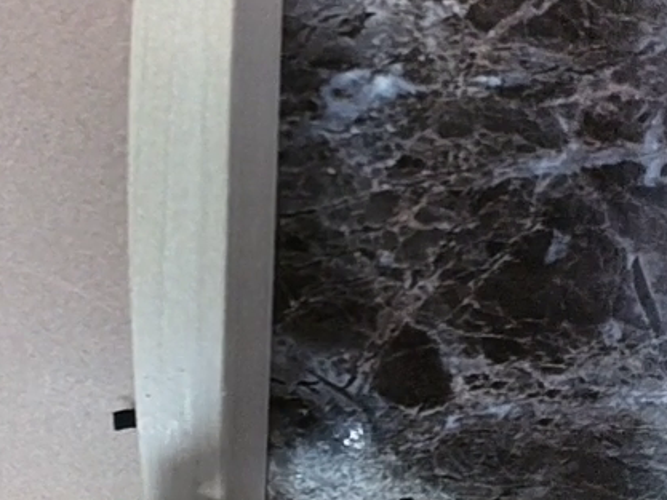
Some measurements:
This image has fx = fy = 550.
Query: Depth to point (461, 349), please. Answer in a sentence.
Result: The range from the camera to point (461, 349) is 10.4 cm.
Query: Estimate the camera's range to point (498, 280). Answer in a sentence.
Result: Point (498, 280) appears at a camera distance of 10.1 cm.
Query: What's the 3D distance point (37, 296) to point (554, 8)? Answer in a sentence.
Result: Point (37, 296) and point (554, 8) are 12.7 cm apart.
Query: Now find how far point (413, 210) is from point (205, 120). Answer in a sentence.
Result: The Euclidean distance from point (205, 120) to point (413, 210) measures 4.1 cm.
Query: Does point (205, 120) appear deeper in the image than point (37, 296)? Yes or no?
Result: no
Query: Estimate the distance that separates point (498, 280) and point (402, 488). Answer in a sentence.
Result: The distance separating point (498, 280) and point (402, 488) is roughly 5.0 cm.
